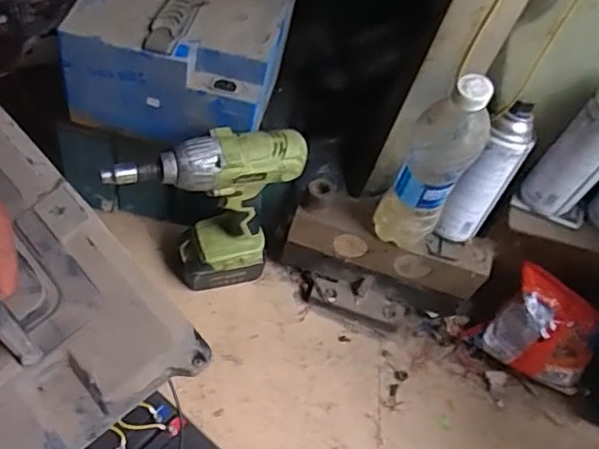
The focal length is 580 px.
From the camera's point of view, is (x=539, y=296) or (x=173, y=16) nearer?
(x=173, y=16)

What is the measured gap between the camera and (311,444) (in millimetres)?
697

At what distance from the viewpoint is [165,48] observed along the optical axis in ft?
2.087

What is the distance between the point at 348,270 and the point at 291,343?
126 millimetres

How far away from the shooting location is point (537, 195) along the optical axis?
0.750m

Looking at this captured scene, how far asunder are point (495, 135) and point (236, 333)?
1.221ft

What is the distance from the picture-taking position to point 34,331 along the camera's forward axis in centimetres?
38.7

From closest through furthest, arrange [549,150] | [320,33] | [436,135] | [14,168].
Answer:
[14,168], [436,135], [549,150], [320,33]

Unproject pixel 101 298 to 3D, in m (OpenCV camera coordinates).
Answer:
(-0.144, 0.053, 0.402)

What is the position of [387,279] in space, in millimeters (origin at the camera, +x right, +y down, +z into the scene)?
(111, 79, 831)

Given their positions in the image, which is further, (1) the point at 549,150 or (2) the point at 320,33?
(2) the point at 320,33

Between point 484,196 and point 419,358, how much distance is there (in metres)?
0.220

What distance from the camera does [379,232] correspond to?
2.517 ft

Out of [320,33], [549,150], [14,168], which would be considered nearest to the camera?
[14,168]

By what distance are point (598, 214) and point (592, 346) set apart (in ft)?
0.586

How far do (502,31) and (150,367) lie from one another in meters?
0.500

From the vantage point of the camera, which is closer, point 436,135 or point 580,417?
point 436,135

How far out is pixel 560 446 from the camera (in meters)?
0.779

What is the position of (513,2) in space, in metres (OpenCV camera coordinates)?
(0.188, -0.200, 0.651)

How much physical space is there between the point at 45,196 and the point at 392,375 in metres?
0.517

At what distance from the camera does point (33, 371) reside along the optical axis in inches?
14.75

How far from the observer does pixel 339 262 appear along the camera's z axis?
31.77 inches

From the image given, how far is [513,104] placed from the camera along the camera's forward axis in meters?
0.706
